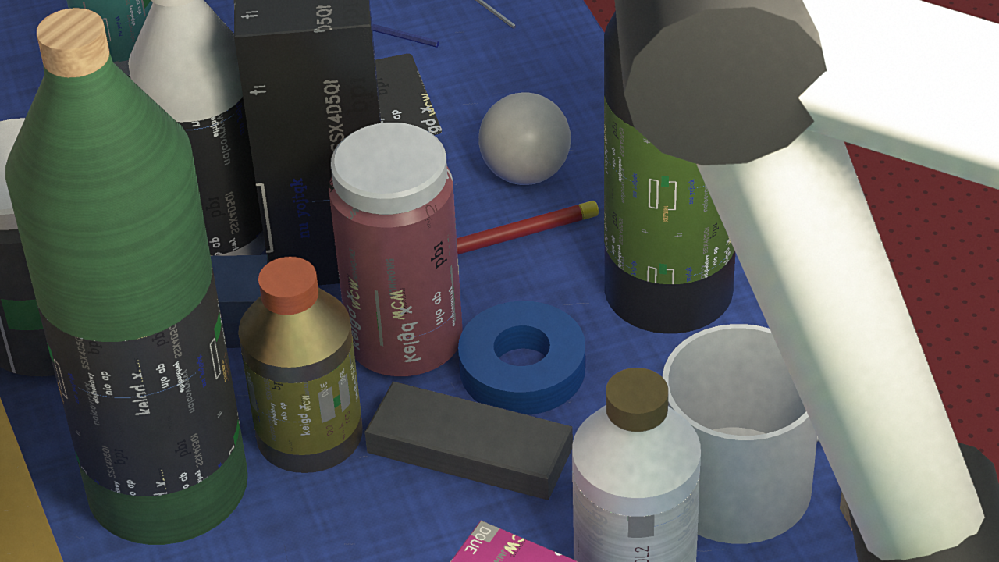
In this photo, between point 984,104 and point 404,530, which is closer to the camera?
point 984,104

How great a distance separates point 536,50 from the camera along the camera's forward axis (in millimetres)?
1458

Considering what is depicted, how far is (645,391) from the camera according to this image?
1046 mm

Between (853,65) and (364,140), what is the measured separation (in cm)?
48.6

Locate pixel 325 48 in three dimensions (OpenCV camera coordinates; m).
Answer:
(-0.094, -0.126, 1.181)

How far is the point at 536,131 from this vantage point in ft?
4.340

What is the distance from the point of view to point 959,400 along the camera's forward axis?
2202 millimetres

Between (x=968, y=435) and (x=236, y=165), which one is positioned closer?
(x=236, y=165)

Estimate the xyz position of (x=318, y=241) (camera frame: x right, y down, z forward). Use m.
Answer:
(-0.106, -0.023, 1.279)

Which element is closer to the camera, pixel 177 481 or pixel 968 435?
pixel 177 481

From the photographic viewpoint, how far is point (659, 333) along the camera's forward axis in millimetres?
1266

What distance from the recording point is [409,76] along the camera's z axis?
56.76 inches

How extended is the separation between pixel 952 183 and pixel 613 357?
1267mm

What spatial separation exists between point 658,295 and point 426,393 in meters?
0.145

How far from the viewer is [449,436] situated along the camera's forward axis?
1.188 meters

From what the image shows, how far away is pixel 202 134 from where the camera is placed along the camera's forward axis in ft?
4.068

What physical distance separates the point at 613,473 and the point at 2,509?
0.982 ft

